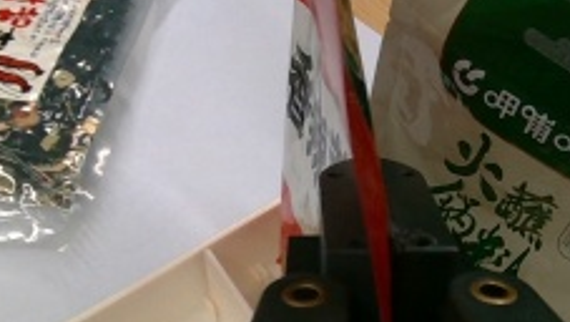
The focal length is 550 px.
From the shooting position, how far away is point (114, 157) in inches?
12.79

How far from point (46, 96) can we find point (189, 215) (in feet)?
0.362

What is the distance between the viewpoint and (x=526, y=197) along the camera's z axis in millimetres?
176

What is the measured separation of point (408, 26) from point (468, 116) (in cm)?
3.8

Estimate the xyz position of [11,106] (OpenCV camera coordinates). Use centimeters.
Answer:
(-15.3, -3.0, 31.6)

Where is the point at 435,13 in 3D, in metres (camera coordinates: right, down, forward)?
(0.049, -0.048, 0.175)

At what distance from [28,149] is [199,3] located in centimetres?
18.0

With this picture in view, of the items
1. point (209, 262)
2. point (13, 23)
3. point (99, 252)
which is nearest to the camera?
point (209, 262)

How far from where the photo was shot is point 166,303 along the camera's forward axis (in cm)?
23.2

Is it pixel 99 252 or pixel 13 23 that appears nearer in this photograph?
pixel 99 252

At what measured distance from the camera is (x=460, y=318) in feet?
0.216

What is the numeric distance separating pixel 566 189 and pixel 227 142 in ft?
0.694

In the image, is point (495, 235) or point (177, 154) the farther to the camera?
point (177, 154)

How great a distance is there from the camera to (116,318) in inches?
8.57

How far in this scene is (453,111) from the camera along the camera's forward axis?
0.185m

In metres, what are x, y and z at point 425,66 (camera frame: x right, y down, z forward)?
(0.049, -0.033, 0.187)

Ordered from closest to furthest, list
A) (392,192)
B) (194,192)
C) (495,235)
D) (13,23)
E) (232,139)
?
(392,192) → (495,235) → (194,192) → (232,139) → (13,23)

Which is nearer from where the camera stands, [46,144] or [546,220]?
[546,220]

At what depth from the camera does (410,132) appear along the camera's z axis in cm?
21.0

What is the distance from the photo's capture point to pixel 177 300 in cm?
23.6

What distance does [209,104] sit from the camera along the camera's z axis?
0.354 metres

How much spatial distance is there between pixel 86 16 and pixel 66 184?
0.451 ft

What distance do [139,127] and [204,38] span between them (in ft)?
0.300
